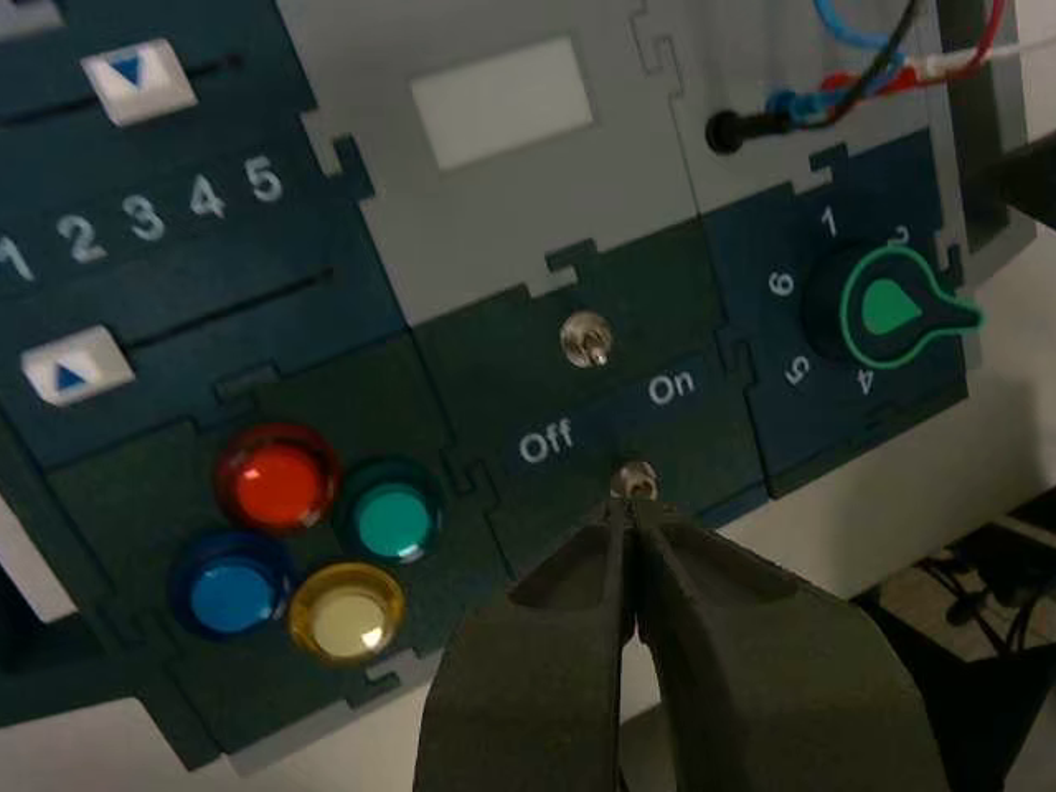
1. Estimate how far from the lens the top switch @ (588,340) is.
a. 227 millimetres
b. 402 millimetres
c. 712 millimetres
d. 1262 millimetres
a
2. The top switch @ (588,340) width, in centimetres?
1.7 centimetres.
